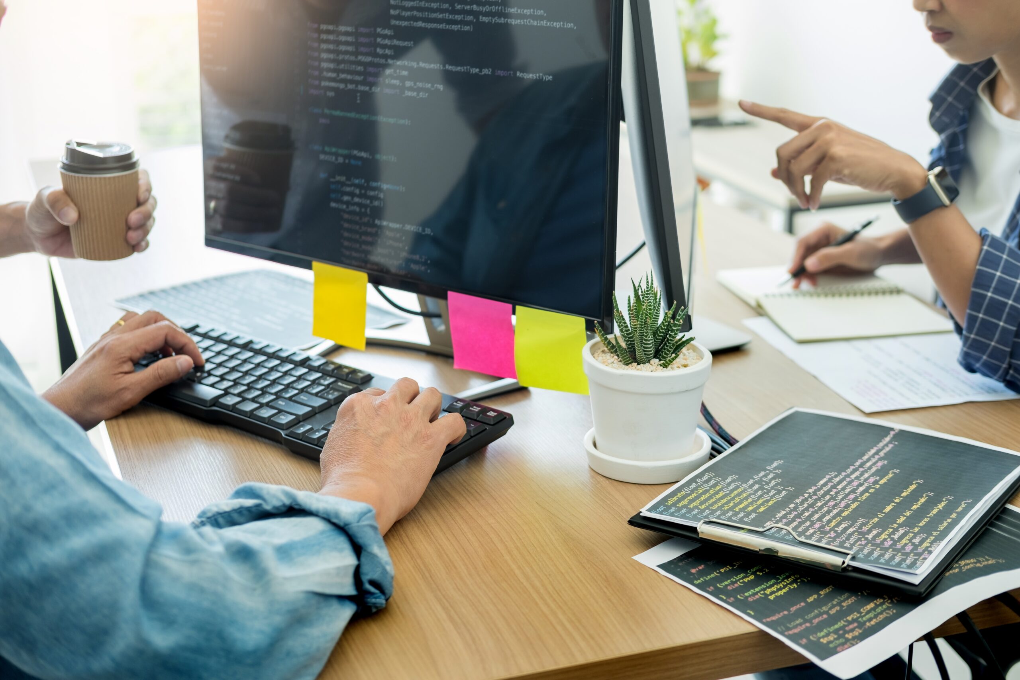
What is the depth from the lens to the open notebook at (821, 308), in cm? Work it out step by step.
Opposite edges: (742, 299), (949, 320)
True size across the line of sight ≈ 23.0 cm
Size in the image = √((949 − 742)² + (320 − 299)²) = 208 px
Focal length ≈ 1500 px
Distance = focal length × true size ÷ size in the image = 1500 × 23.0 ÷ 208 = 165.9 cm
